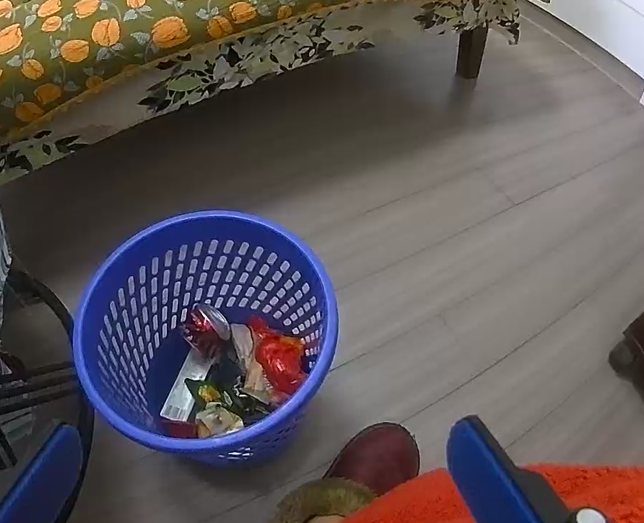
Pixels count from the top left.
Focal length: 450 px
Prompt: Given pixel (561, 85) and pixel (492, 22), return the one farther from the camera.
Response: Pixel (561, 85)

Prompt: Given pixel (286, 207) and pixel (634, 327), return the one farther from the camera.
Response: Pixel (286, 207)

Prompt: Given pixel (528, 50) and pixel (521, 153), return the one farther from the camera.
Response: Pixel (528, 50)

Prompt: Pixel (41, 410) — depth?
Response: 0.555m

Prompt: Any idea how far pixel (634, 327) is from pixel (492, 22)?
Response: 0.789m

